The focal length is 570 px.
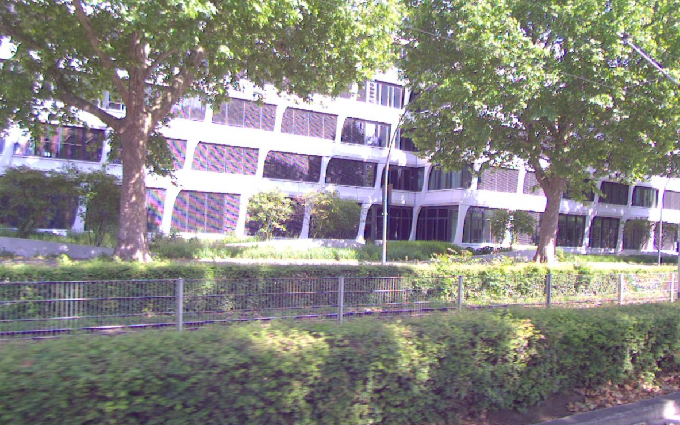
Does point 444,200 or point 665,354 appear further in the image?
point 444,200

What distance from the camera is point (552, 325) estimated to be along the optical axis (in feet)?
16.7

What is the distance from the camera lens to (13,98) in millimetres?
20134

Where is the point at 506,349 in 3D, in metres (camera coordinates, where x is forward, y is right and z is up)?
(4.73, 1.38, -1.10)

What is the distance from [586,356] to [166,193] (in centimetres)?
3782

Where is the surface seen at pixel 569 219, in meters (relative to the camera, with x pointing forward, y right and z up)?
(57.15, 22.50, -0.76)

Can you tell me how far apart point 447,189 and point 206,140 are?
68.0 ft

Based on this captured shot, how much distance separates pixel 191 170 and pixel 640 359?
125 ft

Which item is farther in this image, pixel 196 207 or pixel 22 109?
pixel 196 207

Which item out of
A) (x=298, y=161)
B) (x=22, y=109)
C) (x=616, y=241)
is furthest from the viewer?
(x=616, y=241)

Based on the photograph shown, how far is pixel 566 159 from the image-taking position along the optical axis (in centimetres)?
3679

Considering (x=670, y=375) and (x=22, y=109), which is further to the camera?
(x=22, y=109)

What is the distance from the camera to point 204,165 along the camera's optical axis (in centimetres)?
4207

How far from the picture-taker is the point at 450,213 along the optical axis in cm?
4963

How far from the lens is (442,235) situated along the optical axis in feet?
163

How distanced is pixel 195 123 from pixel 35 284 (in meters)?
33.7

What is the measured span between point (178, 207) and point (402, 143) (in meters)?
21.8

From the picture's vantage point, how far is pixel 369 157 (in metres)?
50.4

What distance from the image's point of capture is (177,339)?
23.9ft

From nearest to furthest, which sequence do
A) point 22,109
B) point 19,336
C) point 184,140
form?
point 19,336
point 22,109
point 184,140

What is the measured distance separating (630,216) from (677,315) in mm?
53966

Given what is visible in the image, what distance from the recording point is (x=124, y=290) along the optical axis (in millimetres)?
9792

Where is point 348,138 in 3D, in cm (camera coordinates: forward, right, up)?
(4936, 65, 612)
